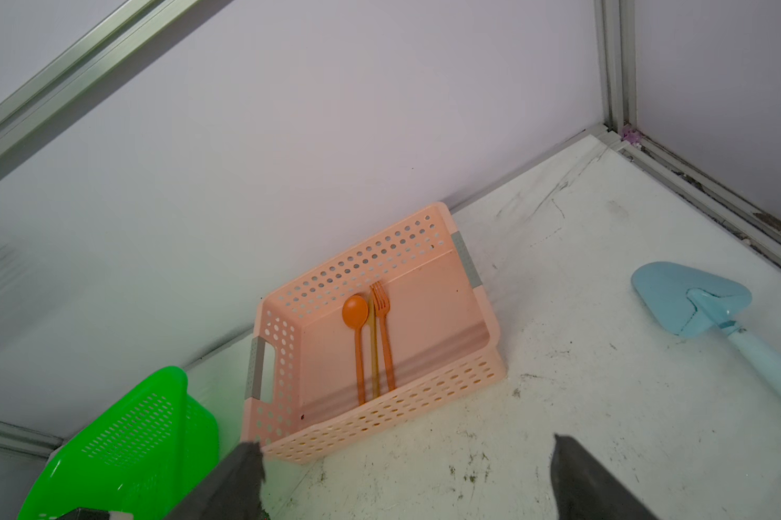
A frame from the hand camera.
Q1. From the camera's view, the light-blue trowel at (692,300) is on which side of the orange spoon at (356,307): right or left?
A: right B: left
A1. A: right

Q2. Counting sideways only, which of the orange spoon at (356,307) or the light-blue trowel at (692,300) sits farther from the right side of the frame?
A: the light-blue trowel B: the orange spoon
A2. B: the orange spoon

